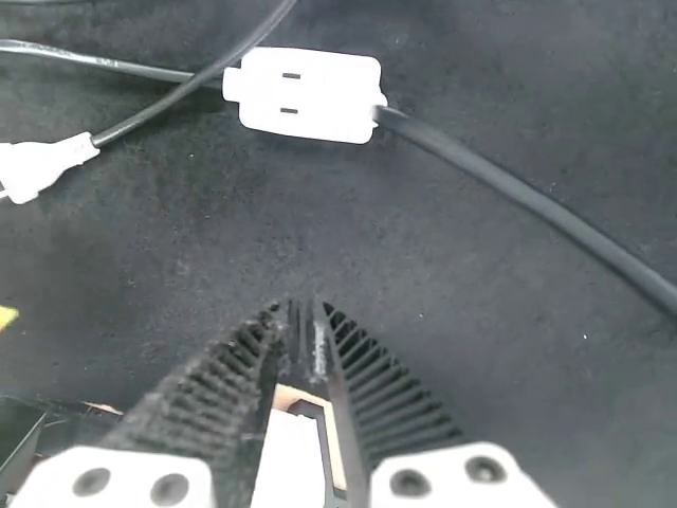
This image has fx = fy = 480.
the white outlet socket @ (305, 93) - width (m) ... 0.030
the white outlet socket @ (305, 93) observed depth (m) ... 0.167
